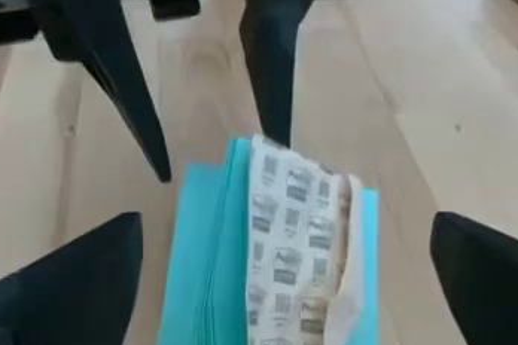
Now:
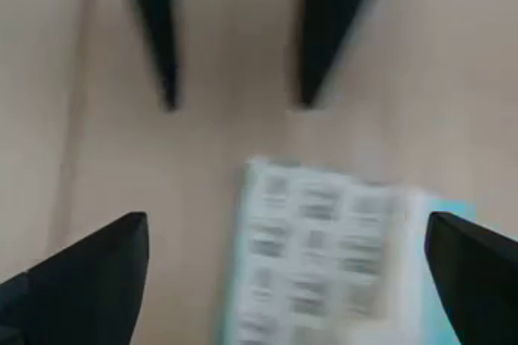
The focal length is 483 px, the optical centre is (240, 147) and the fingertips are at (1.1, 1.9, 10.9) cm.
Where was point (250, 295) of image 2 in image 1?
[251, 267]
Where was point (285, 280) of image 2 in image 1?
[272, 254]
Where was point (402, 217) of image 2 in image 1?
[348, 200]
